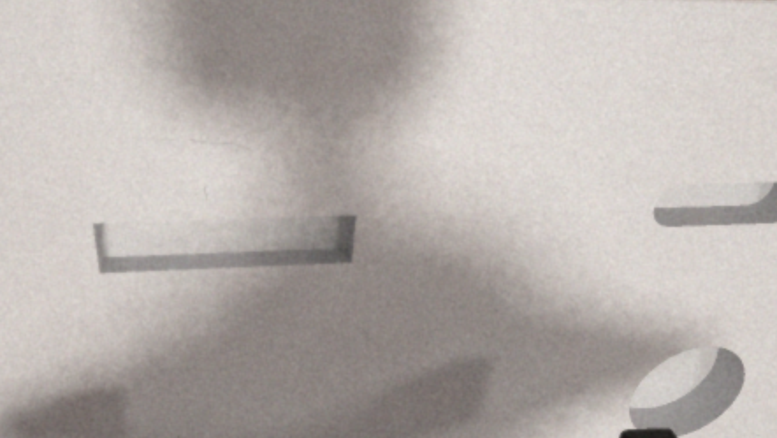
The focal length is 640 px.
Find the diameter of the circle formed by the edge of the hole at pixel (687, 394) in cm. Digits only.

2.5

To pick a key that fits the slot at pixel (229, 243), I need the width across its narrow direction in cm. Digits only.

0.9

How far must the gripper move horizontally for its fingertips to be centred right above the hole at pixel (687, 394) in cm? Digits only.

7.0

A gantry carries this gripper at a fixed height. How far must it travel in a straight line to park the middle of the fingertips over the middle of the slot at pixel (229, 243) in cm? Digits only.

3.4

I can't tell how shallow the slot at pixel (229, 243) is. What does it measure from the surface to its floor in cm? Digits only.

0.4

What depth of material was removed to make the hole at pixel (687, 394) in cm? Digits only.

0.8

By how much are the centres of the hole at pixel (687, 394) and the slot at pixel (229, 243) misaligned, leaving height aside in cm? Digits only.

10.1

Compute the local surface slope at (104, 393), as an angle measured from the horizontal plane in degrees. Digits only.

0

